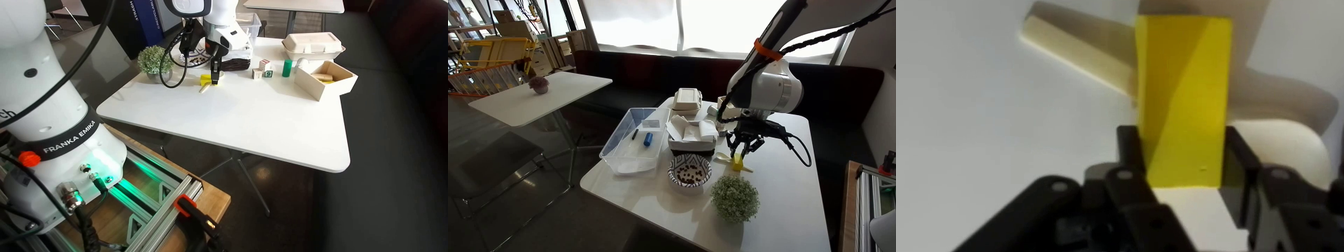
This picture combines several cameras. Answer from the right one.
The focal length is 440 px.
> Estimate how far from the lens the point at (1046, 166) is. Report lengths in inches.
Roughly 7.1 inches from the viewpoint.
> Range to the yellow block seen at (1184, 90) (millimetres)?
159 millimetres, roughly.
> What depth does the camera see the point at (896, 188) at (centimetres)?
It's about 16.7 centimetres away.
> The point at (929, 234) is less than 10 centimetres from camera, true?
No.
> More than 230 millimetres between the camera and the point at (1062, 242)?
No.
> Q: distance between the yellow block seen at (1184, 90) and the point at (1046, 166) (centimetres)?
About 6.5 centimetres apart.
